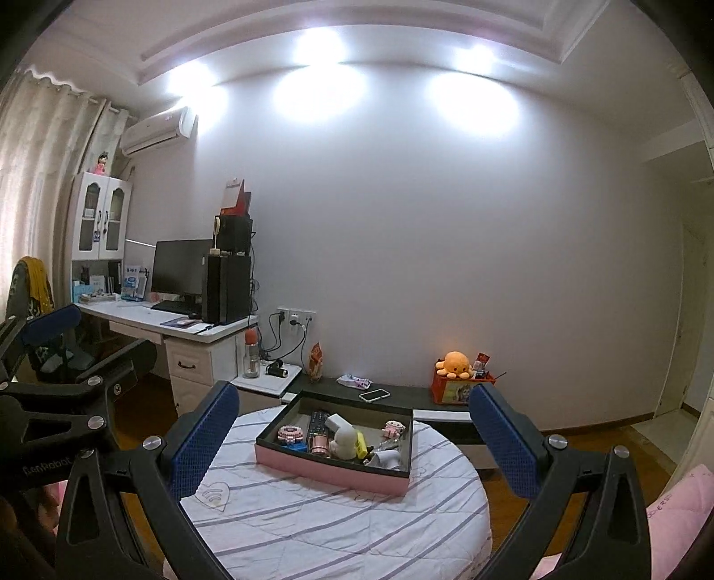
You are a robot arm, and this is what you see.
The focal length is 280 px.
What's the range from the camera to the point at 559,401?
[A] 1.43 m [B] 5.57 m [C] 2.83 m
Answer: [A] 1.43 m
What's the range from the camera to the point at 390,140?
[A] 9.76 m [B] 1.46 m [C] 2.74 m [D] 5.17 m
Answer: [B] 1.46 m
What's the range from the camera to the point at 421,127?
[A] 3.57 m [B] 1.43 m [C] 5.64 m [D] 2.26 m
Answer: [B] 1.43 m
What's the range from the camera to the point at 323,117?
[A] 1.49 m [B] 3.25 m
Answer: [A] 1.49 m
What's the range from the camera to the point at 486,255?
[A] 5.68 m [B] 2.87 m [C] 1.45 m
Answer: [C] 1.45 m
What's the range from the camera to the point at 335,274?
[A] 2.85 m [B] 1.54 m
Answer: [B] 1.54 m
